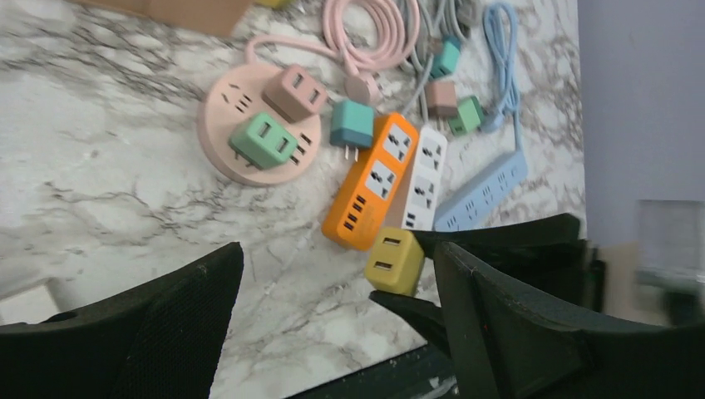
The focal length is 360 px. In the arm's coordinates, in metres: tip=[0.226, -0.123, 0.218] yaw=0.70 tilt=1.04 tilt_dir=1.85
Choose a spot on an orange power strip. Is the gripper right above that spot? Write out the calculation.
Orange power strip: pixel (368, 189)
Where the gripper would land: (209, 231)
Error right in the image: about 0.153 m
Error up in the image: about 0.042 m
Image right, in the arm's axes = (cos(yaw), sin(yaw)) = (cos(0.70), sin(0.70)) = (0.765, 0.644)
Image up, in the arm's axes = (-sin(yaw), cos(yaw)) = (-0.644, 0.765)
Move = error right * image right + error up * image up = 0.153 * (0.765, 0.644) + 0.042 * (-0.644, 0.765) = (0.090, 0.131) m
Target = tip + move = (0.226, -0.123) + (0.090, 0.131) = (0.316, 0.008) m
Length of the move = sqrt(0.090^2 + 0.131^2) = 0.159 m
Lined up (within 0.02 m)? 0.159 >= 0.02, so no
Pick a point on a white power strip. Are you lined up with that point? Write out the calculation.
White power strip: pixel (412, 211)
Where the gripper would land: (209, 231)
Error right in the image: about 0.218 m
Error up in the image: about 0.019 m
Image right, in the arm's axes = (cos(yaw), sin(yaw)) = (cos(0.70), sin(0.70)) = (0.765, 0.644)
Image up, in the arm's axes = (-sin(yaw), cos(yaw)) = (-0.644, 0.765)
Move = error right * image right + error up * image up = 0.218 * (0.765, 0.644) + 0.019 * (-0.644, 0.765) = (0.155, 0.155) m
Target = tip + move = (0.226, -0.123) + (0.155, 0.155) = (0.381, 0.032) m
Length of the move = sqrt(0.155^2 + 0.155^2) = 0.219 m
Lined up (within 0.02 m)? 0.219 >= 0.02, so no
